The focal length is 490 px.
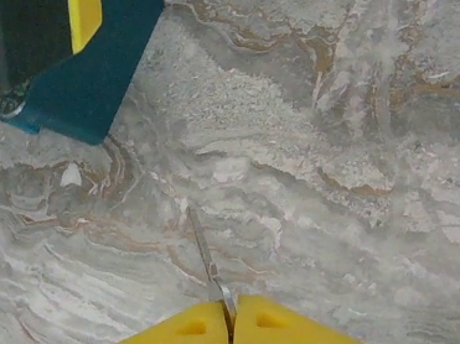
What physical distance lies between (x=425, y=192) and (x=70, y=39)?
0.172m

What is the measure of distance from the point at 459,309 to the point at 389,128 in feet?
0.297

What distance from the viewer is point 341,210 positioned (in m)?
0.249

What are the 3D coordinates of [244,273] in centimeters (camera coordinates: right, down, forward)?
(0.8, 5.5, 26.8)

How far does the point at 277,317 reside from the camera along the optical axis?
0.277 feet

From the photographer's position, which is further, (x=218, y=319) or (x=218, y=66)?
(x=218, y=66)

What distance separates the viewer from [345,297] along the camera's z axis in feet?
0.783

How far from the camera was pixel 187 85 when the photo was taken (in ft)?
1.045

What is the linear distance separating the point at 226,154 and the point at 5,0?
0.159m

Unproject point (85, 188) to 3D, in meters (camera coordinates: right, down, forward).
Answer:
(-0.103, 0.012, 0.344)

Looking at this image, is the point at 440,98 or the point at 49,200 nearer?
the point at 440,98

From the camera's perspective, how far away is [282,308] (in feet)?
0.292

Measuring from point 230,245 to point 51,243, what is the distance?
14.7 cm

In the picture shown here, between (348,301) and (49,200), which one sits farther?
(49,200)

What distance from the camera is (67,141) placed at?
14.32 inches

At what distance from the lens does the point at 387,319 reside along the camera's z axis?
227mm

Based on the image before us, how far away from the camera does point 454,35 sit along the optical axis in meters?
0.240
